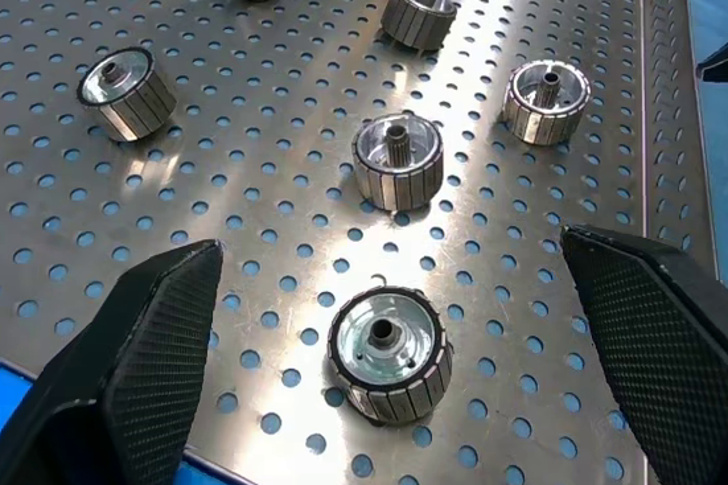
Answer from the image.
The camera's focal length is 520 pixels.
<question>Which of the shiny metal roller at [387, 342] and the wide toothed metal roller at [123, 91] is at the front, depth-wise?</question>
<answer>The shiny metal roller.</answer>
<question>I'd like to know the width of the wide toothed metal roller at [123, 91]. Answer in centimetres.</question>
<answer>About 3.6 cm.</answer>
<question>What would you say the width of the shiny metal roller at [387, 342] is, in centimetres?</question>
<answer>About 4.1 cm.</answer>
